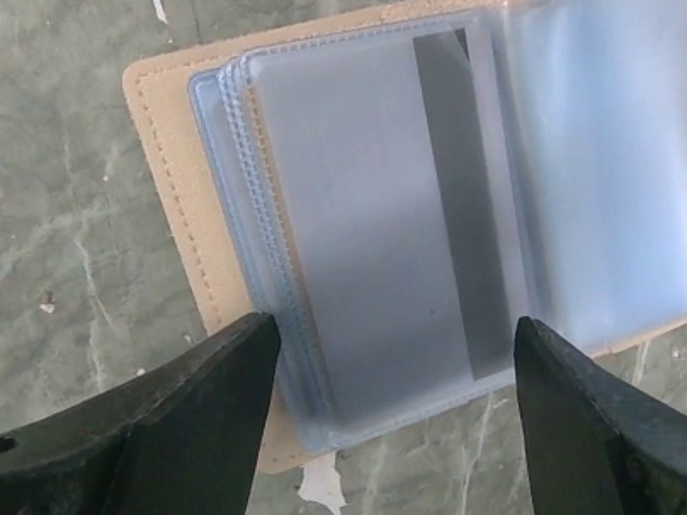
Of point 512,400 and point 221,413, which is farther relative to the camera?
point 512,400

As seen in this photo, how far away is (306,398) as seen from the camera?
0.168 meters

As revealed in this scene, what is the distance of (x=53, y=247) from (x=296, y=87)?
0.064 meters

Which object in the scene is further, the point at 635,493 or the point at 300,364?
the point at 300,364

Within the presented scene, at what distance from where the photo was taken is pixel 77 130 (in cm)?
14.9

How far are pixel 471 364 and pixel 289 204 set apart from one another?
0.204 ft

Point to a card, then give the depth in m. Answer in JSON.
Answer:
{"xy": [466, 208], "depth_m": 0.160}

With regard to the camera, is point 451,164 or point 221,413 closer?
point 221,413

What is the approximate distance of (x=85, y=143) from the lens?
0.150 m

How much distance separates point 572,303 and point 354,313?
0.060 m

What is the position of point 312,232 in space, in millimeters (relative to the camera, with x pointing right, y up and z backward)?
(-7, 6, -155)

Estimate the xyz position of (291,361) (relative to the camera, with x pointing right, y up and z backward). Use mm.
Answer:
(-12, -25, -164)

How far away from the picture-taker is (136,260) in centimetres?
15.7

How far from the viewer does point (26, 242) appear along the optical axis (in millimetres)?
152

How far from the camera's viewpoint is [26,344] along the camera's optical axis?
0.157 m

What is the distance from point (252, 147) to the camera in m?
0.149

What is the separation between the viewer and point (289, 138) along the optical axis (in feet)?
0.488

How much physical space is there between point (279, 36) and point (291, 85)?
0.57 inches
